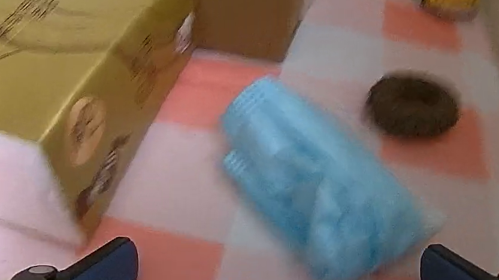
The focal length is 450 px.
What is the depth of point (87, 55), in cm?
14.2
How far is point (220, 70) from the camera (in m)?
0.236
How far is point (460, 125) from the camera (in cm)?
21.9
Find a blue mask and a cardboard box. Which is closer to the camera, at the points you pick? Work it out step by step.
Blue mask: at (307, 175), depth ≈ 15.3 cm
Cardboard box: at (31, 107), depth ≈ 12.4 cm
Comparison: 12.4 < 15.3
Answer: cardboard box
